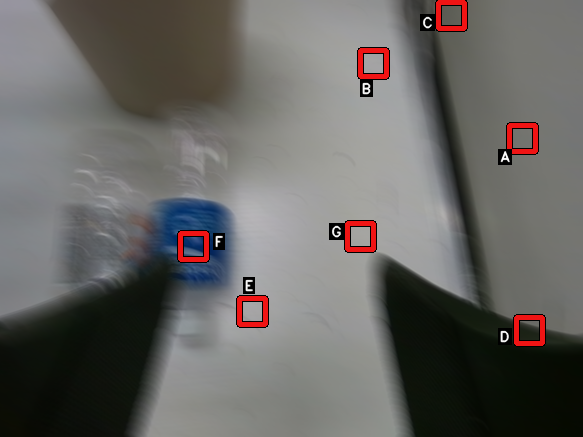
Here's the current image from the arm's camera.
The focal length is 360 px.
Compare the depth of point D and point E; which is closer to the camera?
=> Point D
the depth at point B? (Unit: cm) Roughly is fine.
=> 45cm
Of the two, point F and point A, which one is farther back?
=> Point A
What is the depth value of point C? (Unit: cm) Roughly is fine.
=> 49cm
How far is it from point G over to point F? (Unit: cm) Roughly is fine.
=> 18cm
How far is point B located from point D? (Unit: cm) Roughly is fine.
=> 45cm
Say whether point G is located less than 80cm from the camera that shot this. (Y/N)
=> Y
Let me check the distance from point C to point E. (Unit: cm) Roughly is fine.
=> 48cm
